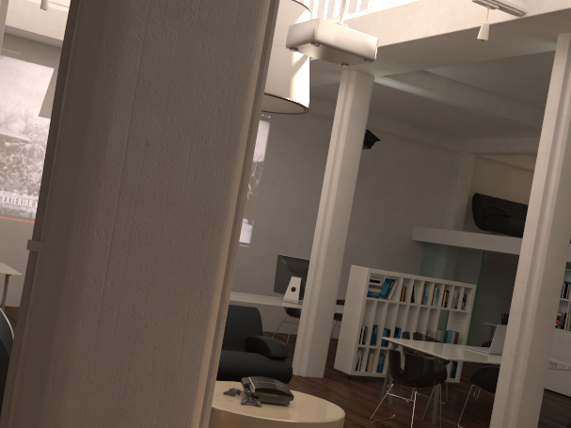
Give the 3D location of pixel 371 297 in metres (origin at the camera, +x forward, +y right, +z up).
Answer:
(13.78, 1.43, -1.39)

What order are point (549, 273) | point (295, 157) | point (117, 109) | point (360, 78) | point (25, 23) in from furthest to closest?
point (295, 157), point (25, 23), point (360, 78), point (549, 273), point (117, 109)

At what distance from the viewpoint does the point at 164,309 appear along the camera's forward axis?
6.94 feet

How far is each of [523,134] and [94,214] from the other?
17.4 m

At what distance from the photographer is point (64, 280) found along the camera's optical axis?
2035 mm

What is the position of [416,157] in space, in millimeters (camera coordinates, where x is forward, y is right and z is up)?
(20391, 3206, 1382)

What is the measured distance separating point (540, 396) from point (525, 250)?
169cm

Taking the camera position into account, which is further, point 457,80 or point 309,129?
point 309,129

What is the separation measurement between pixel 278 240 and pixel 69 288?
16.8 metres

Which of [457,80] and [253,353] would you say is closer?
[253,353]

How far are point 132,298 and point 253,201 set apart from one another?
1637 cm

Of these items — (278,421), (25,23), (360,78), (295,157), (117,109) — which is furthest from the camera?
(295,157)

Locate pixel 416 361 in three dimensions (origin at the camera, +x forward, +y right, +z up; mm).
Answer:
(10332, 1644, -1857)

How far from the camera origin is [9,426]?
7.51 ft

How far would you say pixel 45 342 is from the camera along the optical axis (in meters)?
2.08

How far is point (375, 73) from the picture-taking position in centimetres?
1343

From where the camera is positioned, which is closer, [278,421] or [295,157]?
[278,421]

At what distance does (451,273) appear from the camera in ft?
64.2

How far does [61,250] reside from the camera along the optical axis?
2084 millimetres

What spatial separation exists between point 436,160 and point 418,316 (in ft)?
24.0

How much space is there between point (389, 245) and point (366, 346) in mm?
6677

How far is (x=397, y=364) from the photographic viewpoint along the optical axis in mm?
10473

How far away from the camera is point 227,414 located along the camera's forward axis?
24.4ft
